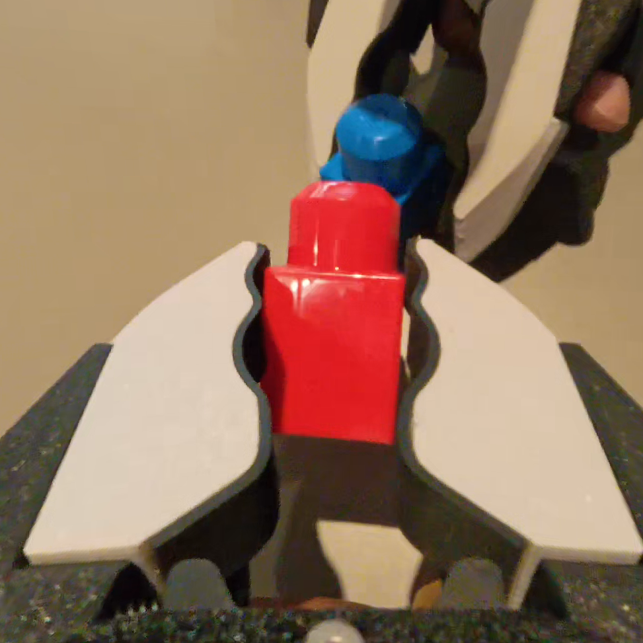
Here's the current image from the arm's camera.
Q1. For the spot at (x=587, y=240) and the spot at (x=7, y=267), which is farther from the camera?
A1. spot at (x=7, y=267)

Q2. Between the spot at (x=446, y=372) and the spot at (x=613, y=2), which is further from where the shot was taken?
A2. spot at (x=613, y=2)

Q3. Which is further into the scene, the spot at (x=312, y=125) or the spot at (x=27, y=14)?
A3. spot at (x=27, y=14)

